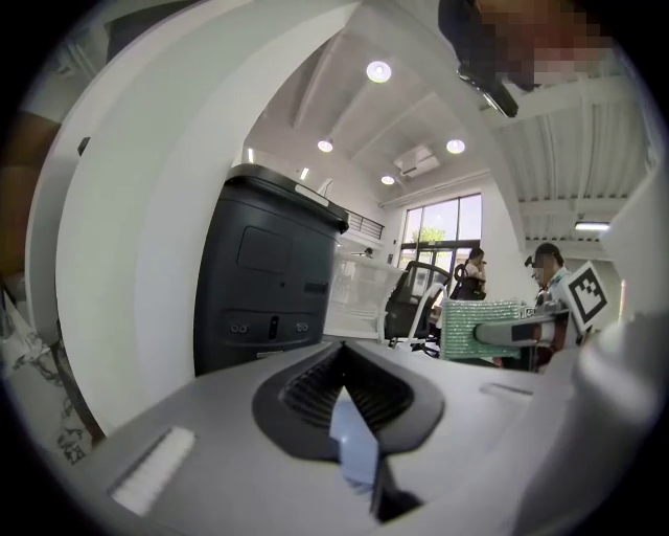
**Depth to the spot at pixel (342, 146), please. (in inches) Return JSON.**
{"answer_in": 204.9}

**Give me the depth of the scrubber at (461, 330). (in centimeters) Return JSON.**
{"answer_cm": 17.4}

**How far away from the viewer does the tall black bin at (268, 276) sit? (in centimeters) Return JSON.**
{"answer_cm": 47.4}

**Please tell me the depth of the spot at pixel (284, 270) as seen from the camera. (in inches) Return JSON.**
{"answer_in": 20.0}

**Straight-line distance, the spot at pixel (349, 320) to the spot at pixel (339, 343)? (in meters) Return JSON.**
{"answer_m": 0.896}

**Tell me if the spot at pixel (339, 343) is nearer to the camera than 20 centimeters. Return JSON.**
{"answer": true}

